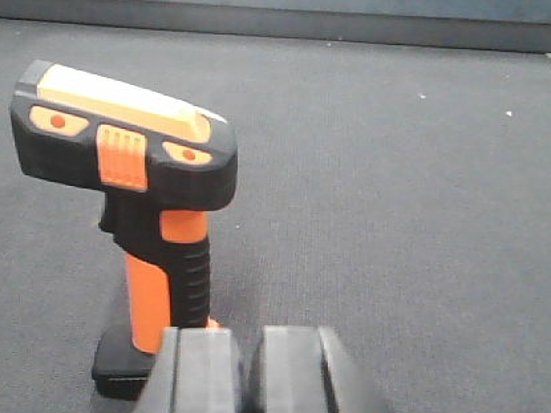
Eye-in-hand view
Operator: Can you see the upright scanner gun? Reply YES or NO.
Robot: YES.
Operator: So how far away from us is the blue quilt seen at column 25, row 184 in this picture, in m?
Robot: I'd need a view that shows the blue quilt, and this one doesn't.
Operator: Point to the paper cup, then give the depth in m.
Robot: This image doesn't seem to have a paper cup in it.
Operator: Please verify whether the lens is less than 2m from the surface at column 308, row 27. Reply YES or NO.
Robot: YES.
